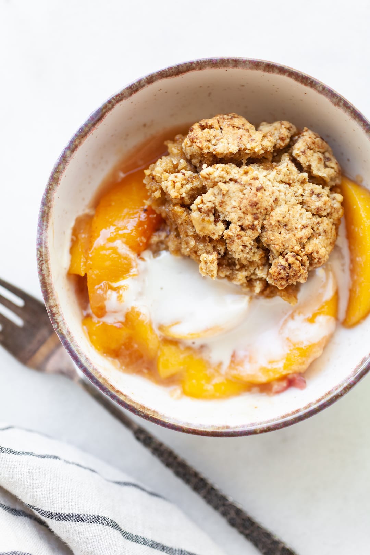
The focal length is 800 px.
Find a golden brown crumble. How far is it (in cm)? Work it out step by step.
Pixel: (247, 202)
Opposite edges: (149, 167), (335, 232)
Span in the image = √((335 - 149)² + (232 - 167)²) = 197 px
Real span ≈ 6.6 cm
Distance = focal length × real span / span in the image = 800 × 6.6 / 197 = 26.8 cm
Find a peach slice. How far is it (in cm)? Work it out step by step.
Pixel: (118, 236)
Opposite edges: (93, 312), (141, 170)
Span in the image = √((141 - 93)² + (312 - 170)²) = 150 px
Real span ≈ 5.4 cm
Distance = focal length × real span / span in the image = 800 × 5.4 / 150 = 28.8 cm
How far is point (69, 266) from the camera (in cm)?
28.8
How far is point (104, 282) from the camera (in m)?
0.285
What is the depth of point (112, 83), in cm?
31.6
